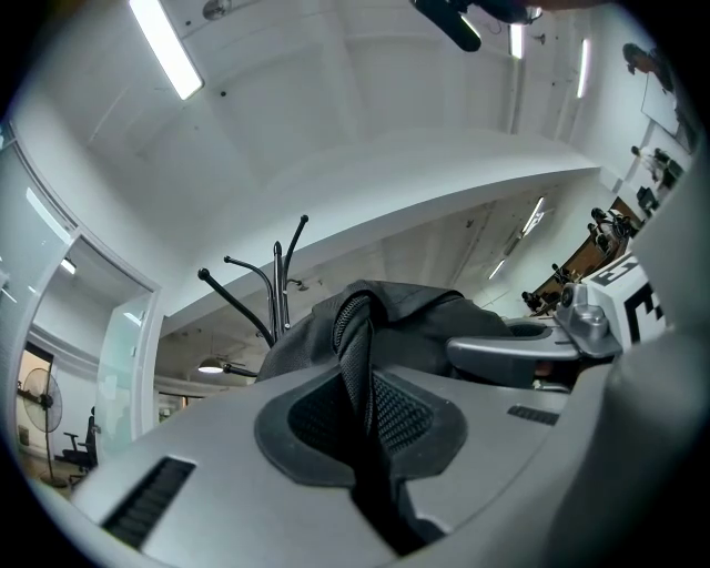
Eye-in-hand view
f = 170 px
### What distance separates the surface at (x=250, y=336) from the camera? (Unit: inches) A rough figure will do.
145 inches

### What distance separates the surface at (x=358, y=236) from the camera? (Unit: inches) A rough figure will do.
44 inches

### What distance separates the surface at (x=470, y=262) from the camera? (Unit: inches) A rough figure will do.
179 inches

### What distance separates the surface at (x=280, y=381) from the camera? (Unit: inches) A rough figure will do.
3 inches

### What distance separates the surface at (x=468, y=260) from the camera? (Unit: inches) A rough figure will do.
175 inches

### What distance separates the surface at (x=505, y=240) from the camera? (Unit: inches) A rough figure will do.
159 inches

